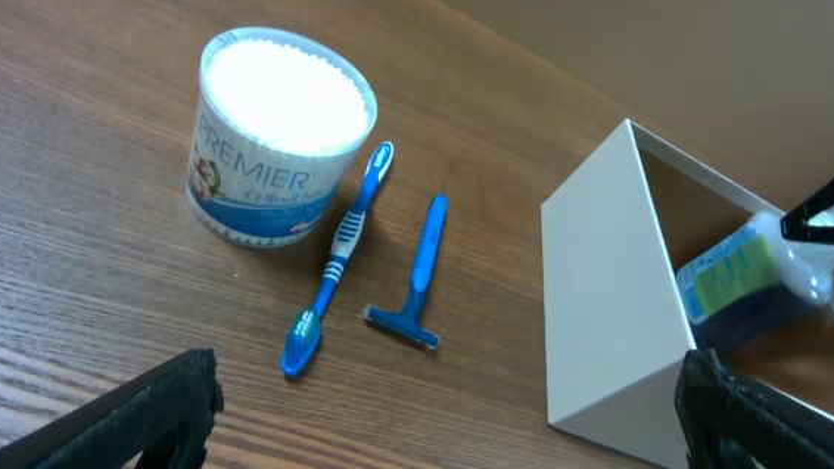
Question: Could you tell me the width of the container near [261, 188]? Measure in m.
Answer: 0.070 meters

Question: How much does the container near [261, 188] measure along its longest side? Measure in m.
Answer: Roughly 0.109 meters.

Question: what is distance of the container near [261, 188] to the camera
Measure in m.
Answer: About 0.216 meters from the camera.

